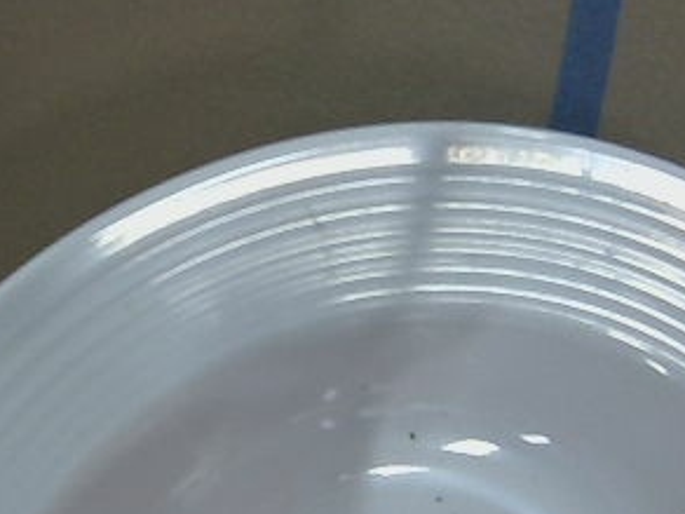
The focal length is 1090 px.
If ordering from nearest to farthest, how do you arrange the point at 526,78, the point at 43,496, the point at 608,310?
the point at 43,496 → the point at 608,310 → the point at 526,78

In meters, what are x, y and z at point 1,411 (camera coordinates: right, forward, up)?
(-0.050, 0.156, -0.023)

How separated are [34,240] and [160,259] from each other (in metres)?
0.039

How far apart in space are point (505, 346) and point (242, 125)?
0.202 feet

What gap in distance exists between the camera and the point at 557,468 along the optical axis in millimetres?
198

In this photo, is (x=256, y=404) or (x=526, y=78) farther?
(x=526, y=78)

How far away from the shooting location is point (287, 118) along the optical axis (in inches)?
7.94

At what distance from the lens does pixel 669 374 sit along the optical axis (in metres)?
0.186

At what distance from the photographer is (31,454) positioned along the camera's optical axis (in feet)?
0.524

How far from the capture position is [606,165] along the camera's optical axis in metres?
0.177

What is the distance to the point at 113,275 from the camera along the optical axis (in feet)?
0.521

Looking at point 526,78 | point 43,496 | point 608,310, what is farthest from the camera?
point 526,78

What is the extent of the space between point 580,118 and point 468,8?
30 mm

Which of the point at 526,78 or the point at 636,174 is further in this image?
the point at 526,78

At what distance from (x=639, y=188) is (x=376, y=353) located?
0.160 ft

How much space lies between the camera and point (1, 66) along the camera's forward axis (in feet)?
0.621

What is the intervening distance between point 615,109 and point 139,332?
10.7 centimetres

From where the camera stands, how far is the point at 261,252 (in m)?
0.166

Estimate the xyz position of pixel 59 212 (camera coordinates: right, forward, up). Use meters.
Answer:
(-0.050, 0.190, 0.008)

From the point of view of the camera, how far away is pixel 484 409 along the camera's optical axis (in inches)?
7.55

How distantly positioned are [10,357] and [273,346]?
0.134ft

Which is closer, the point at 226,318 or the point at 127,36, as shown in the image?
the point at 226,318

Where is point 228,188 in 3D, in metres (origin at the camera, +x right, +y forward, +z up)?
(-0.017, 0.162, 0.010)
